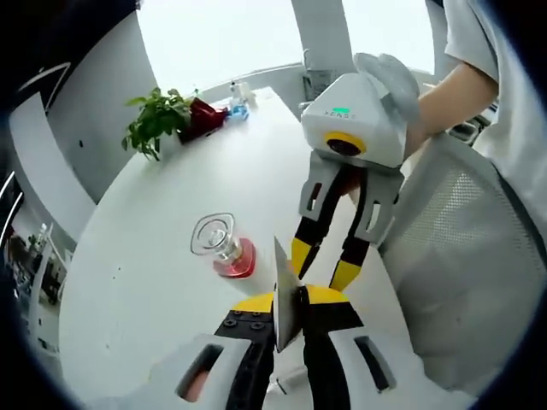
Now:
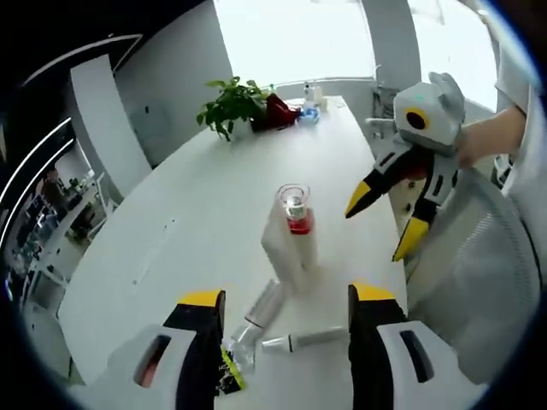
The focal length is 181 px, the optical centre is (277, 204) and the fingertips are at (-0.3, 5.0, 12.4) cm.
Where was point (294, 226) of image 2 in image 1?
[229, 271]
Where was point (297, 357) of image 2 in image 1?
[295, 397]
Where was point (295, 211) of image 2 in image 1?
[226, 252]
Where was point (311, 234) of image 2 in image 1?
[254, 274]
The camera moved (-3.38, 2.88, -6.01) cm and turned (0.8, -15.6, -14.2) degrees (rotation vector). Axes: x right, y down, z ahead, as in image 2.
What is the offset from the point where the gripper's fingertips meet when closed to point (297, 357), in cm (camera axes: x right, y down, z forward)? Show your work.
In image 1: (295, 397)
Lens distortion: too large to triangulate
Estimated depth ≈ 19.2 cm
Right of the camera ≈ 3.0 cm
Down from the camera ≈ 22.3 cm
Offset = (right, down, depth) - fingertips = (3.0, 22.3, 19.2) - (-0.3, 5.0, 12.4) = (3.3, 17.3, 6.8) cm
Between the fingers? no
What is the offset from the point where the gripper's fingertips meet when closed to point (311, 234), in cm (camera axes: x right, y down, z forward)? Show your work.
In image 1: (254, 274)
Lens distortion: small
Corrected for the turn = (254, 274) rotated by (-0.8, 15.6, 14.2) degrees = (286, 275)
Parallax in y = 275 - 234 = 41 px
Pixels from centre = 275 - 204 = 71 px
Depth = (focal length · move down - pixels from centre · move ahead) / parallax = (181 · 2.88 - 71 · (-6.01)) / 41 = (521.28 - (-426.71)) / 41 = 947.99 / 41 = 23.1 cm
Right of the camera ≈ 4.5 cm
Down from the camera ≈ 3.9 cm
Offset = (right, down, depth) - fingertips = (4.5, 3.9, 23.1) - (-0.3, 5.0, 12.4) = (4.8, -1.1, 10.7) cm
Between the fingers? no
